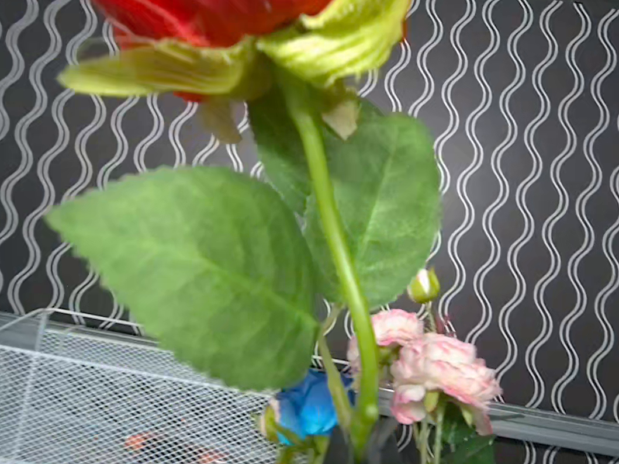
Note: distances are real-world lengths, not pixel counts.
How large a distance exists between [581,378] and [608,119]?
1.101 feet

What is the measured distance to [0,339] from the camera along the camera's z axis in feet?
1.487

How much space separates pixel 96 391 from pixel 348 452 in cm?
41.2

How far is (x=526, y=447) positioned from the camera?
48.9cm

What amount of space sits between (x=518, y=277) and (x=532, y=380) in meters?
0.128

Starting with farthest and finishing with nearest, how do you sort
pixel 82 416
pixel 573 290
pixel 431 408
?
pixel 573 290 → pixel 82 416 → pixel 431 408

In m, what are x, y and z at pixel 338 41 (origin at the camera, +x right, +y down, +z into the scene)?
(0.006, -0.032, 0.070)

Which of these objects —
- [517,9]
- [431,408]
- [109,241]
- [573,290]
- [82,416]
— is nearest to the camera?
[109,241]

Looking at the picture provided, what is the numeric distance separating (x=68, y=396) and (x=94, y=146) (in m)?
0.320

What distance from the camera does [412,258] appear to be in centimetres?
8.9

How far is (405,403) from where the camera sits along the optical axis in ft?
0.902

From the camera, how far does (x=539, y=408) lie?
0.479 meters

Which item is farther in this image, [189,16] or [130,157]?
[130,157]

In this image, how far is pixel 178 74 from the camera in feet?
0.248

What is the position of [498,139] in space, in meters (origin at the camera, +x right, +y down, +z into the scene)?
(0.265, -0.121, 0.518)

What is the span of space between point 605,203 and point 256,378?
1.937 feet

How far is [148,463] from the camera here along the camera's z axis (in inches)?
16.07

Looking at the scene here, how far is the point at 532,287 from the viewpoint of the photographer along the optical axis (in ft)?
1.640

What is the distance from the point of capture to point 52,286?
58.1cm

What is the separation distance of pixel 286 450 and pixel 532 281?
39.5 centimetres

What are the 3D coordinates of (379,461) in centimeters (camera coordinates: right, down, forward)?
(1.4, 4.3, 7.8)

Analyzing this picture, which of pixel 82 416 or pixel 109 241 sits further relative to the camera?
pixel 82 416

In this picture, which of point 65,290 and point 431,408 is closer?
point 431,408
